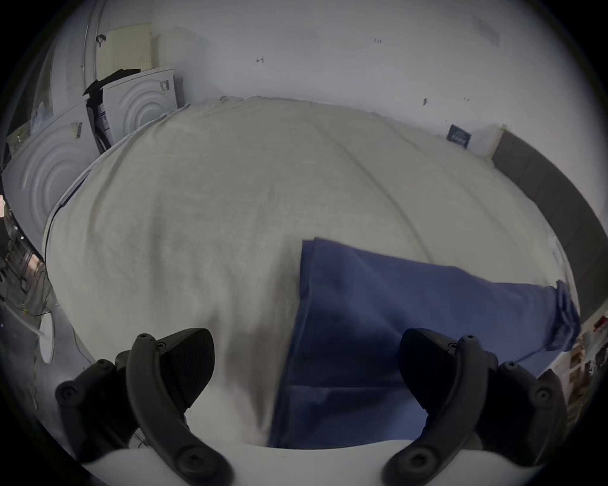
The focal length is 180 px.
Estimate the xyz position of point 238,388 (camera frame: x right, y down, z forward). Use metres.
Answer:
(-0.038, 0.084, 0.078)

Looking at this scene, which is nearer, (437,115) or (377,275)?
(377,275)

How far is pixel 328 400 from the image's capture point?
0.235 ft

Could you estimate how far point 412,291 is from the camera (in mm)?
122

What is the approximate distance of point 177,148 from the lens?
10.22 inches

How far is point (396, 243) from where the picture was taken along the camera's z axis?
15.4 centimetres

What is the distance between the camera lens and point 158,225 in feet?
0.472

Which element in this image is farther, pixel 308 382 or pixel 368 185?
pixel 368 185

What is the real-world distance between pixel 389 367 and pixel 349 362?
2.6 cm

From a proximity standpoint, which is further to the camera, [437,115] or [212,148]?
[437,115]

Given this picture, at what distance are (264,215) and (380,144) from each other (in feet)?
1.020

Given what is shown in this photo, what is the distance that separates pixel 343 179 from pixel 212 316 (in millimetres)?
197

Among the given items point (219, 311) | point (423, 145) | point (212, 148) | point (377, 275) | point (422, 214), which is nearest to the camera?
point (219, 311)

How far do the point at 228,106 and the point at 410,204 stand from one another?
0.727 metres

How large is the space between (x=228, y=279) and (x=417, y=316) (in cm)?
14.1

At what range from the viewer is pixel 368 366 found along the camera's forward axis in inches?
3.49

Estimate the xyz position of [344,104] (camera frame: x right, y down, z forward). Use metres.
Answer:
(0.227, -0.795, 0.819)

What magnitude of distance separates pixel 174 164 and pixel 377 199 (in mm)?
301

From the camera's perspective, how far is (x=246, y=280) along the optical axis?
0.121m

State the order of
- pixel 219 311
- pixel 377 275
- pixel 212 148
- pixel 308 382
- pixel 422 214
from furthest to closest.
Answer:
pixel 212 148 → pixel 422 214 → pixel 377 275 → pixel 219 311 → pixel 308 382

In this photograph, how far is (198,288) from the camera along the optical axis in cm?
11.3

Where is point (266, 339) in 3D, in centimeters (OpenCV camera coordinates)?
(-2.3, 5.8, 9.9)

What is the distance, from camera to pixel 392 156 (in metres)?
0.285
